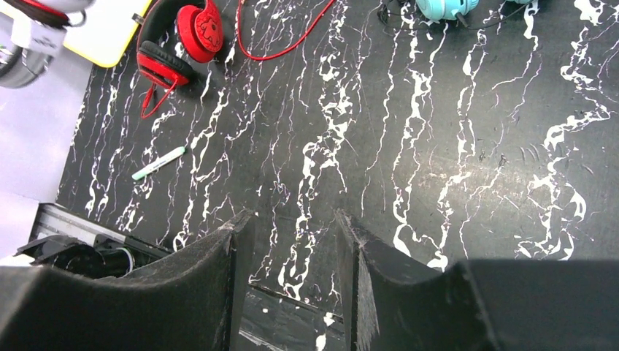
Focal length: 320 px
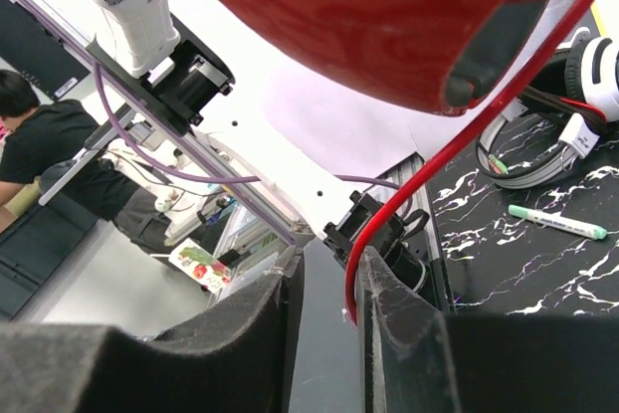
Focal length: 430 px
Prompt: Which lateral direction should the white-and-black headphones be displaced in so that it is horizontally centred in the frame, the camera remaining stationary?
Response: Left

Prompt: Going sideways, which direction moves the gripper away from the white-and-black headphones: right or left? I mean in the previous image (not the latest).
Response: Right

